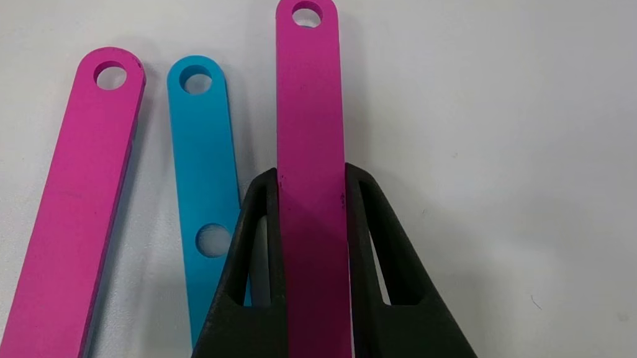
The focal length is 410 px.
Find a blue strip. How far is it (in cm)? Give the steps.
Pixel: (208, 195)
Edges: (178, 202), (238, 196)
Size in the image = √((238 − 178)² + (202 − 196)²) = 60 px
True size ≈ 1.8 cm
Distance = focal length × true size ÷ size in the image = 410 × 1.8 ÷ 60 = 12.3 cm
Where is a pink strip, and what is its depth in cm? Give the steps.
Pixel: (40, 357)
Edges: (34, 224), (106, 244)
Size in the image = √((106 − 34)² + (244 − 224)²) = 75 px
True size ≈ 2.1 cm
Distance = focal length × true size ÷ size in the image = 410 × 2.1 ÷ 75 = 11.5 cm
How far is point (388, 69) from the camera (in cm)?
13.6
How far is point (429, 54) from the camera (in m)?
0.139
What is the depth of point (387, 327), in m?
0.081
